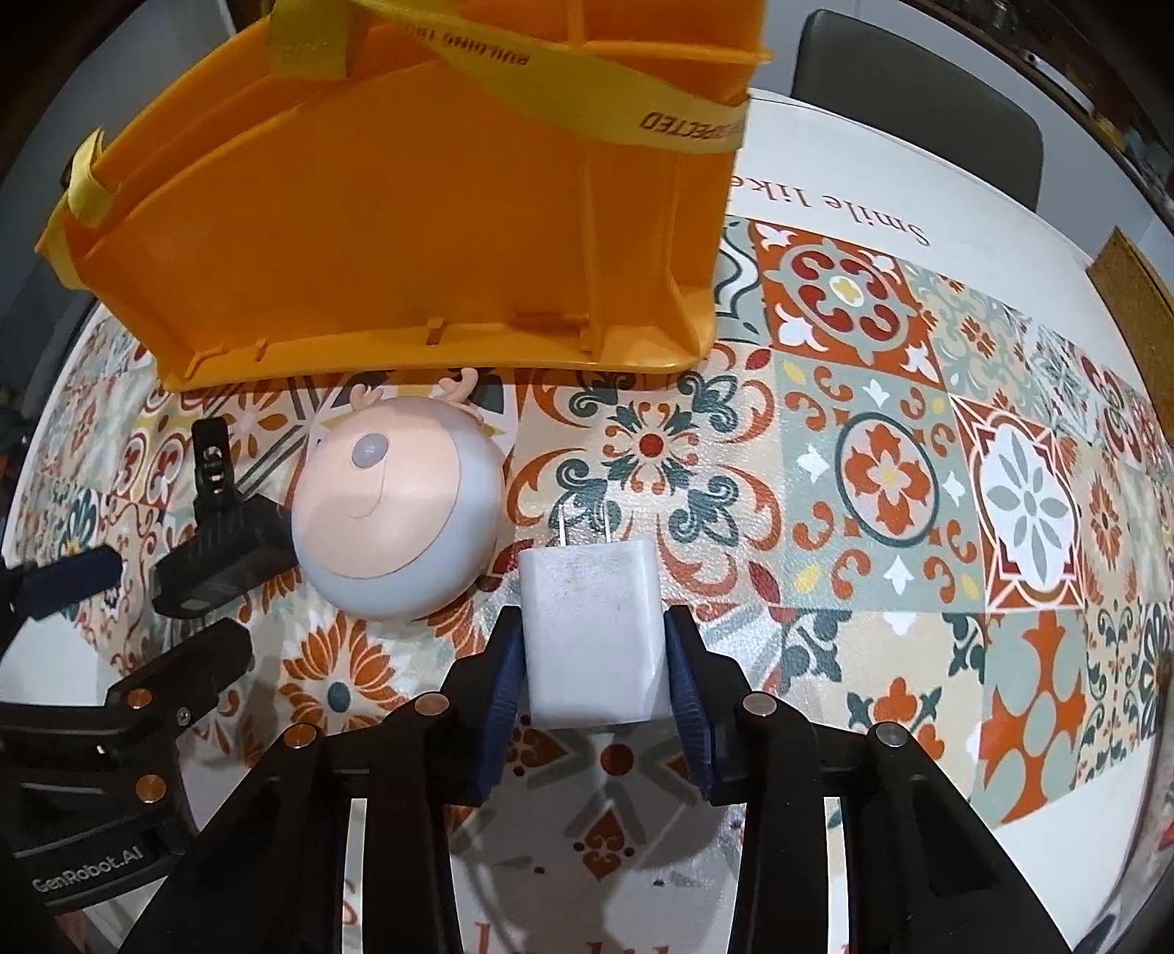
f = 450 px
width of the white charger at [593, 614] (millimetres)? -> 35 millimetres.
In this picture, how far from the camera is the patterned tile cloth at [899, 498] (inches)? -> 5.5 inches.
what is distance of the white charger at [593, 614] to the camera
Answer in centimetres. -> 11.1 centimetres.
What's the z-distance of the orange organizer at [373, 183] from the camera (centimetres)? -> 8.6 centimetres.
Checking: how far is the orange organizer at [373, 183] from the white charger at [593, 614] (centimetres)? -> 12.8 centimetres.
